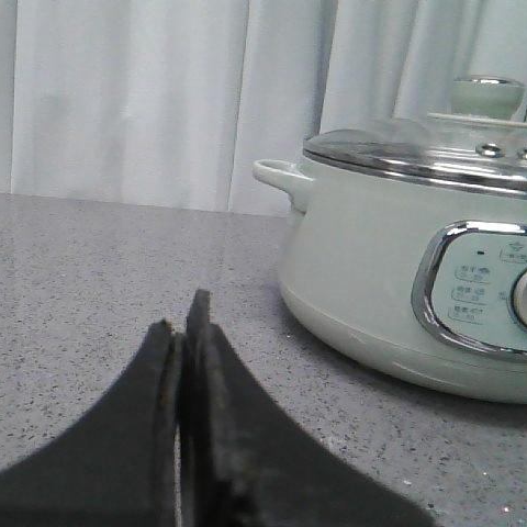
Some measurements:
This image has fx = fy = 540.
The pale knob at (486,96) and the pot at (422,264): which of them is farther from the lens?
The pale knob lies farther out.
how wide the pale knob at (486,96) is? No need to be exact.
Roughly 3 cm.
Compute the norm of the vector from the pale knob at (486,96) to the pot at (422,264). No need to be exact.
The distance is about 14 cm.
